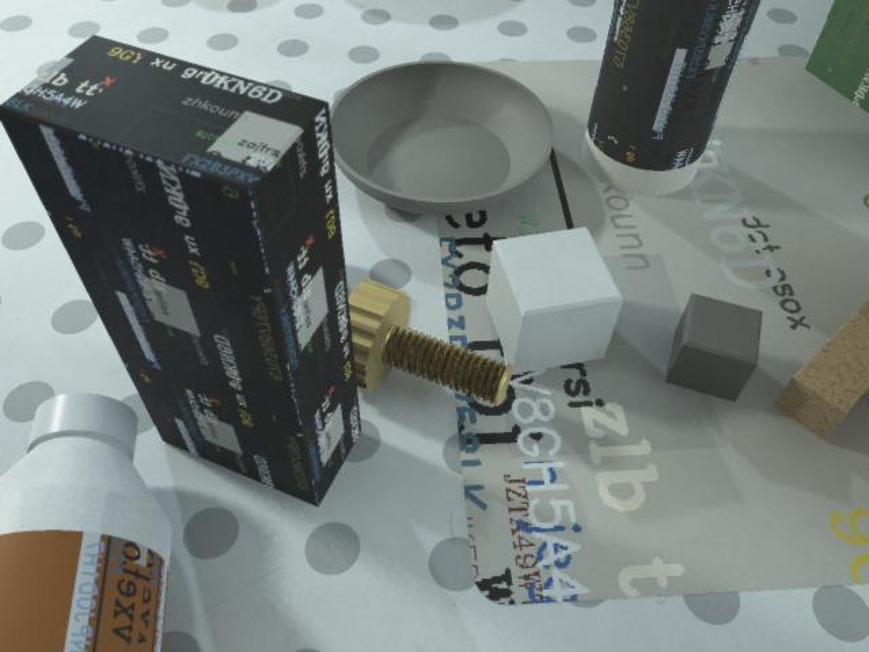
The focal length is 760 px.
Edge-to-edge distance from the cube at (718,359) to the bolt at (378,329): 6cm
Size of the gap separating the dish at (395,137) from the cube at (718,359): 9cm
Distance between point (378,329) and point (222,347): 7cm
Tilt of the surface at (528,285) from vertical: 90°
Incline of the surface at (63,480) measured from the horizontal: 33°
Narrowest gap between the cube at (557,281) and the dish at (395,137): 4cm
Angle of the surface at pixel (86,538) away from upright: 57°
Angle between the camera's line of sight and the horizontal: 51°
